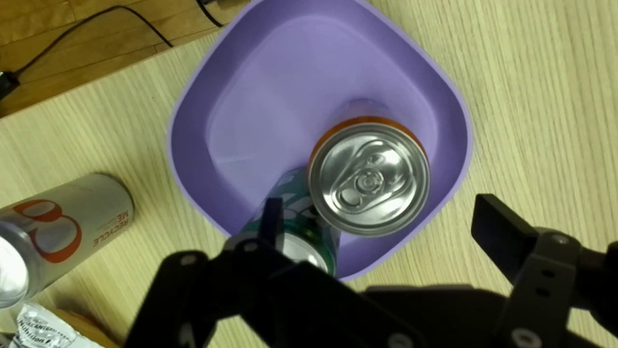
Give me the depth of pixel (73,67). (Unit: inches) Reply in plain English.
The distance from the camera to pixel (73,67) is 40.1 inches.
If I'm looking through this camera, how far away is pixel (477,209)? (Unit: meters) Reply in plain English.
Pixel (477,209) has a depth from the camera of 0.158 meters.
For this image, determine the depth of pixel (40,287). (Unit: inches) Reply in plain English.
Pixel (40,287) appears at a camera distance of 8.7 inches.
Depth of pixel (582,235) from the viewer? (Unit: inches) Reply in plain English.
The distance between the lens and pixel (582,235) is 10.2 inches.
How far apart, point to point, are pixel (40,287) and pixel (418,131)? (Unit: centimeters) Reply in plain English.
The distance of pixel (40,287) from pixel (418,131) is about 26.7 centimeters.
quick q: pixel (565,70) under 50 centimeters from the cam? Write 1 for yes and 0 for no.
1
